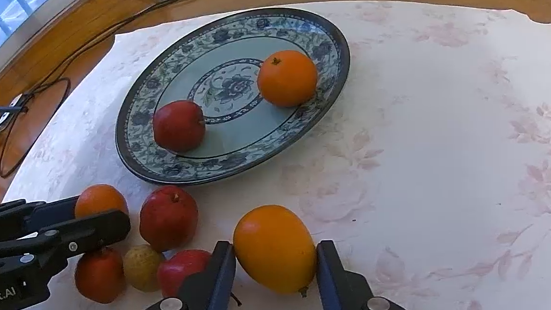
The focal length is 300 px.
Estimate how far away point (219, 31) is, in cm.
24.3
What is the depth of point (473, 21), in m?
0.187
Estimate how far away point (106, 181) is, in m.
0.198
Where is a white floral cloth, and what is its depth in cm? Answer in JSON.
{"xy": [468, 187], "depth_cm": 12.2}
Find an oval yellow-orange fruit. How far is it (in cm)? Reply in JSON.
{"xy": [275, 242], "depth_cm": 10.9}
